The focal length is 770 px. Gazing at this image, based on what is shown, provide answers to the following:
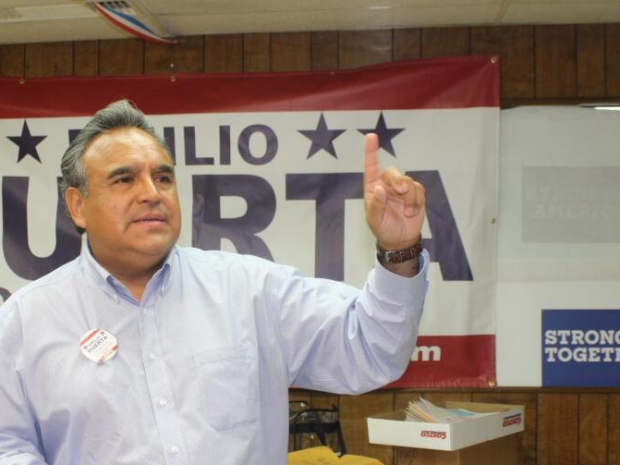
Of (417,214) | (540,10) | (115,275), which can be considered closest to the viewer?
(417,214)

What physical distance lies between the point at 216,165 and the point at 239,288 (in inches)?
71.8

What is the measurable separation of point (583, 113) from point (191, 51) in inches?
67.1

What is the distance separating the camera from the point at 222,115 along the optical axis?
3.39 metres

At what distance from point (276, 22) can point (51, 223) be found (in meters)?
1.31

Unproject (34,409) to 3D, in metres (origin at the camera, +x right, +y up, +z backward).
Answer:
(-0.55, -0.35, -1.48)

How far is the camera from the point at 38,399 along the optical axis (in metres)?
1.47

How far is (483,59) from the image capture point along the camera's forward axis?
11.1ft

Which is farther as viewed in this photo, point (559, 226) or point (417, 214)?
point (559, 226)

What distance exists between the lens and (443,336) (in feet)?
10.8

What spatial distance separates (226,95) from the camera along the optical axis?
339 centimetres

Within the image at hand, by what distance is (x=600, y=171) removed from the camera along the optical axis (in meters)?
3.40

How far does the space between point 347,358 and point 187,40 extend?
2.29 m

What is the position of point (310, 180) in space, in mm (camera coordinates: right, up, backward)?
(0, 222, -3361)

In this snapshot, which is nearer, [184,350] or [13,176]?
[184,350]

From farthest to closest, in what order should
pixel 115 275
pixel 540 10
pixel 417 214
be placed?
1. pixel 540 10
2. pixel 115 275
3. pixel 417 214

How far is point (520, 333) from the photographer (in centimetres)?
333

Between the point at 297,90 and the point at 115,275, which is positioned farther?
the point at 297,90

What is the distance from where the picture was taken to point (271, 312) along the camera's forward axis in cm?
160

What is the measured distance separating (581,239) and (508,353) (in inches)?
22.2

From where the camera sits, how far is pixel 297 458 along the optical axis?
2621 mm

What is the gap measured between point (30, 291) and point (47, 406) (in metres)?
0.25

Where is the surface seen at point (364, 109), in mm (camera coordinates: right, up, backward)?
(228, 524, -3370)
